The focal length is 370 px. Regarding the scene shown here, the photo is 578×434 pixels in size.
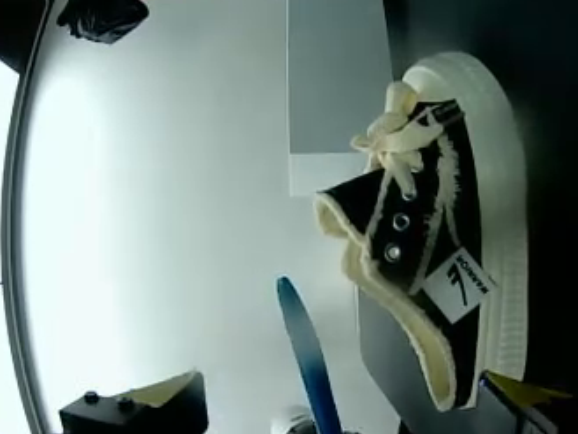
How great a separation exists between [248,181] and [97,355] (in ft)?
3.75

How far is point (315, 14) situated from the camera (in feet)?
1.54

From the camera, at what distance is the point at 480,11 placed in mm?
220

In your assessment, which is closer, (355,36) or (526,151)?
(526,151)

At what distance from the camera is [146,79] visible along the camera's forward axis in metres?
1.74

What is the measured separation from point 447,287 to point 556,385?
3.57 inches

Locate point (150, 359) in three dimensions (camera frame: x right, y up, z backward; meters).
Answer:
(-0.672, -0.644, -1.565)

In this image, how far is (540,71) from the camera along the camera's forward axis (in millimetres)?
164

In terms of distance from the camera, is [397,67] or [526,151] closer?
[526,151]

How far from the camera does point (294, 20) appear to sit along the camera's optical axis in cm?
46.7

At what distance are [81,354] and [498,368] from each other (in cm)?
192.9

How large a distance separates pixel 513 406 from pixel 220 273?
1602mm

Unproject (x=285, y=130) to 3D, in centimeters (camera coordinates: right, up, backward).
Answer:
(-2.3, 40.5, -171.8)

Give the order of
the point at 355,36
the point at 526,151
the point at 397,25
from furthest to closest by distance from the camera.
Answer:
the point at 355,36, the point at 397,25, the point at 526,151

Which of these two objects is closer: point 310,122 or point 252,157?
point 310,122

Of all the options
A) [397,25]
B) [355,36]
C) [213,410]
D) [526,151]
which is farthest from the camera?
[213,410]

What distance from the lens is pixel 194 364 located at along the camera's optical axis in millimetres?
1557

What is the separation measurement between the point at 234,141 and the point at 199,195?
298 mm

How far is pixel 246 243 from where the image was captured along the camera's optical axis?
1.64 m

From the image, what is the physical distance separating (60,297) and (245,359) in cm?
102.2

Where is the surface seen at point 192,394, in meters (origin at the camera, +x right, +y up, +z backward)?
(-0.031, -0.053, -0.102)

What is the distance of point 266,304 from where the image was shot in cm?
160.1

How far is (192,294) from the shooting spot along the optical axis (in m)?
1.60
